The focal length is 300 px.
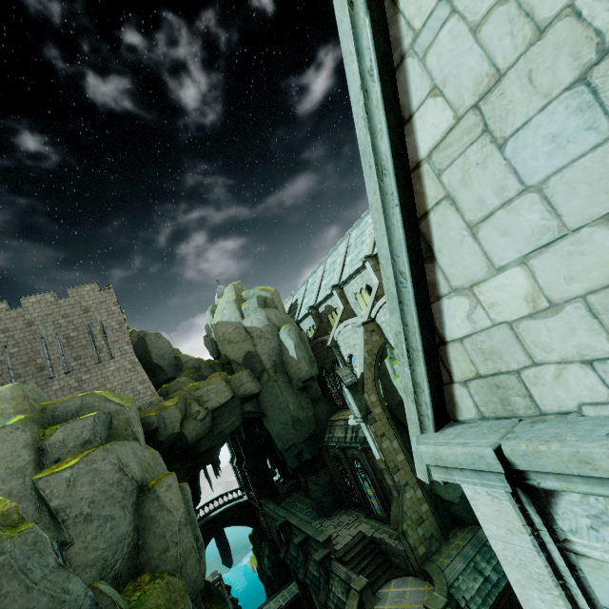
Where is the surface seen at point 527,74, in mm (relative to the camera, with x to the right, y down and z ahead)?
(1209, -1246, 1650)

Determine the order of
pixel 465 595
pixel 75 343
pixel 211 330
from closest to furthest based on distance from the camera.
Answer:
pixel 465 595 < pixel 75 343 < pixel 211 330

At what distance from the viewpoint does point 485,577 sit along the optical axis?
17.0 meters

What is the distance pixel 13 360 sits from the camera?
931 inches

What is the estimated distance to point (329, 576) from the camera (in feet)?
70.4

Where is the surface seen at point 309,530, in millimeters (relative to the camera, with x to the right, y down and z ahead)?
(429, 18543, 24984)

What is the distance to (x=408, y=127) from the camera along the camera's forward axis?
7.55ft

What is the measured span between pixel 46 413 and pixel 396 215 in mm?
20006

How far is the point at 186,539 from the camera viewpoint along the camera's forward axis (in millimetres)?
14211

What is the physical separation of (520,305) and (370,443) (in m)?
20.8

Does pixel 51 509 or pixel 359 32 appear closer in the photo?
pixel 359 32

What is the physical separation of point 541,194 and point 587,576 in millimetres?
2358

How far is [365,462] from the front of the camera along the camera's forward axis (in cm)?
2250

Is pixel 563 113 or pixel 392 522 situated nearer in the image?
pixel 563 113

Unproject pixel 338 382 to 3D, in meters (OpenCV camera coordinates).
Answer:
(2.36, 5.43, 21.31)

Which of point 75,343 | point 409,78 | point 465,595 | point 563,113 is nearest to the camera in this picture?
point 563,113

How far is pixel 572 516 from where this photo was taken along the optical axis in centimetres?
188

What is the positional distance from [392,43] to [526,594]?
13.2 feet

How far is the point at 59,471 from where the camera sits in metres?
13.0

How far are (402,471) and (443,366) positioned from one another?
21.0 metres

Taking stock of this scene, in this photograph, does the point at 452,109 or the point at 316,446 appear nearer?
the point at 452,109

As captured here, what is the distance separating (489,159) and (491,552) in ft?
80.4

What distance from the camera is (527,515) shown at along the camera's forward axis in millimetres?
1997
